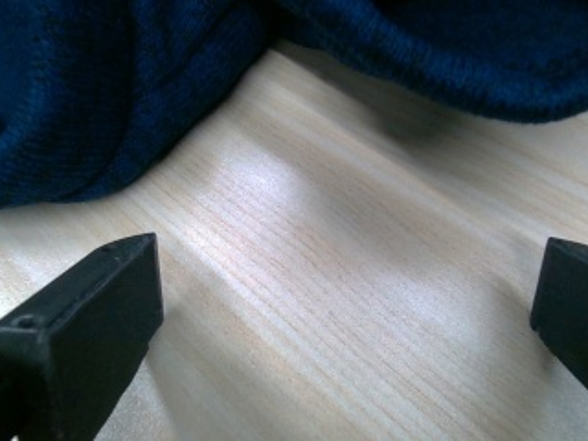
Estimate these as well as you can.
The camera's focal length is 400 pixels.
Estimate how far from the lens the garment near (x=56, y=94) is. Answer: Roughly 9.3 centimetres.
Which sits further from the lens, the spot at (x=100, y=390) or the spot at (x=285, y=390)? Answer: The spot at (x=285, y=390).
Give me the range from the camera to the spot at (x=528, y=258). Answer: Roughly 10.5 centimetres.
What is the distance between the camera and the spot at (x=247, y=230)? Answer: Roughly 11.2 centimetres.
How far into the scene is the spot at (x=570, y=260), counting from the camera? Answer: Roughly 7.1 centimetres.
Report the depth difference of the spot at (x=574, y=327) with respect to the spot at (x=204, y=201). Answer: Roughly -4.5 centimetres.
